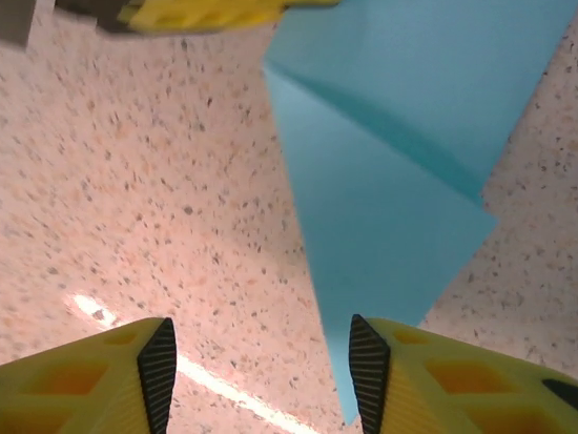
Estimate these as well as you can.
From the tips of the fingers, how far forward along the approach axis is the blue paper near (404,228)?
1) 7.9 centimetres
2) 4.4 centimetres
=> 2
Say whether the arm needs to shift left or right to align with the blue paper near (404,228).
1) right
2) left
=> 1
